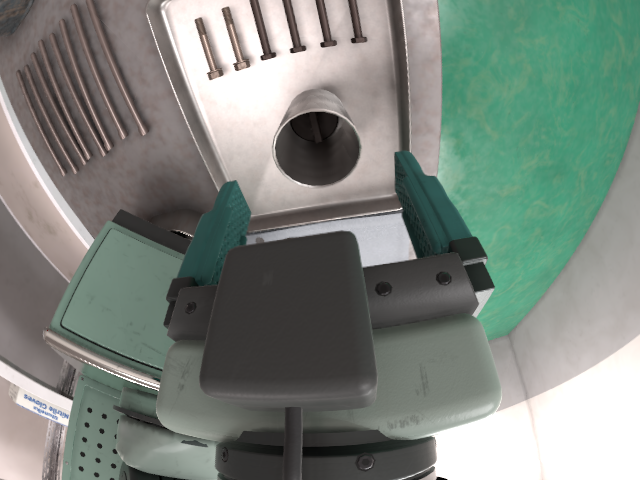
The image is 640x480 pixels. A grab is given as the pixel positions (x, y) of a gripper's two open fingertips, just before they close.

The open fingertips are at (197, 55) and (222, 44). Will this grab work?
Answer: Yes

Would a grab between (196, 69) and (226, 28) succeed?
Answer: No

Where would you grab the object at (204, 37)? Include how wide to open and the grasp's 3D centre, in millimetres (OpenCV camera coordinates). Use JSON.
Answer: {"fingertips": [[195, 52], [223, 43]], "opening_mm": 30, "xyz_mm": [-105, -183, 182]}

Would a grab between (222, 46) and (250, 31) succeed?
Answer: Yes

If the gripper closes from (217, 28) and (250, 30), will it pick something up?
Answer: Yes

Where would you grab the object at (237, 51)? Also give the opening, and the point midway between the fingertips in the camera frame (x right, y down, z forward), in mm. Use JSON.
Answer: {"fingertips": [[219, 41], [250, 33]], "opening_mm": 31, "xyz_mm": [-78, -187, 179]}

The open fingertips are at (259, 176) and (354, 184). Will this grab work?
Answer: No

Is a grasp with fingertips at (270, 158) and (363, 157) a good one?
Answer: Yes

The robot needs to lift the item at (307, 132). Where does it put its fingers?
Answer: [[264, 138], [370, 136]]

